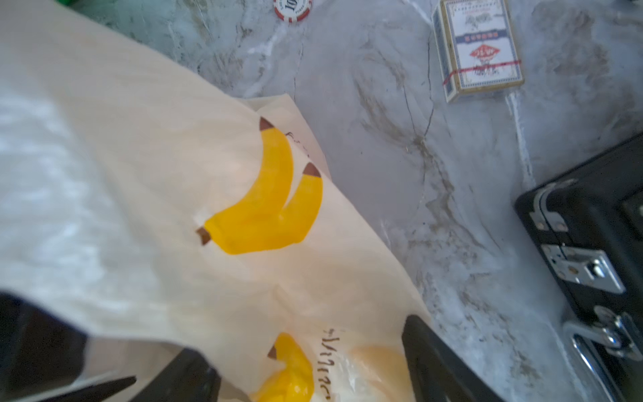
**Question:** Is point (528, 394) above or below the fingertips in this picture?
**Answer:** Below

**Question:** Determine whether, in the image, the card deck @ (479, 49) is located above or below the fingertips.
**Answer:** Above

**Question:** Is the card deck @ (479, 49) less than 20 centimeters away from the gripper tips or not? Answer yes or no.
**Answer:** No

